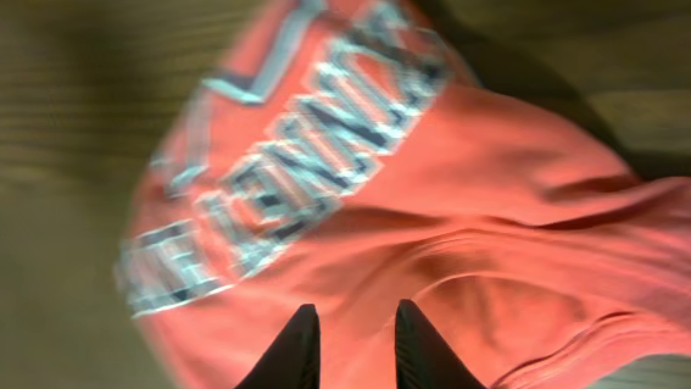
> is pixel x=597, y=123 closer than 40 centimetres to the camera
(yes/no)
Yes
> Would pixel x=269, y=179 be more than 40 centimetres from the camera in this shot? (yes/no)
No
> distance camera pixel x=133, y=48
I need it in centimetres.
25.9 centimetres
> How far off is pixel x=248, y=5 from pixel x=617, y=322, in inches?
9.4 inches
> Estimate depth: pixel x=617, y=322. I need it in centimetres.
15.6 centimetres
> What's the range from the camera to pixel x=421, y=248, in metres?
0.187 metres
